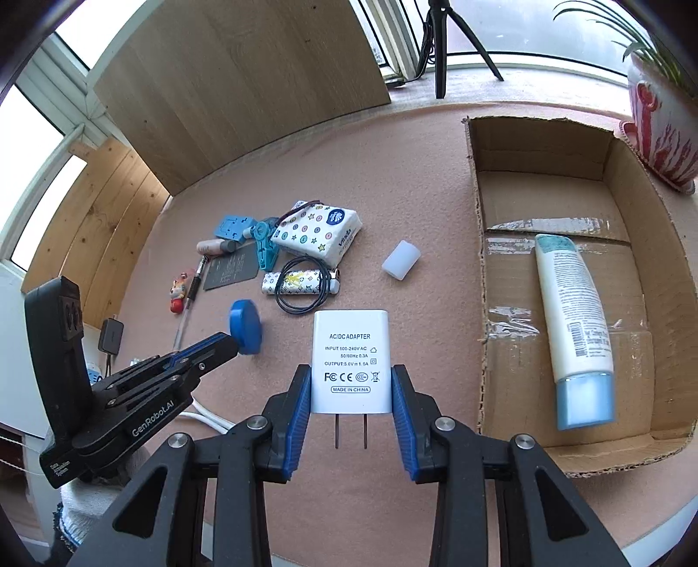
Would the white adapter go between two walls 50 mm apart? yes
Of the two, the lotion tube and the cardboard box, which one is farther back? the cardboard box
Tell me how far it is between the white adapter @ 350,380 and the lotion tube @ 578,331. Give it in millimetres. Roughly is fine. 134 mm
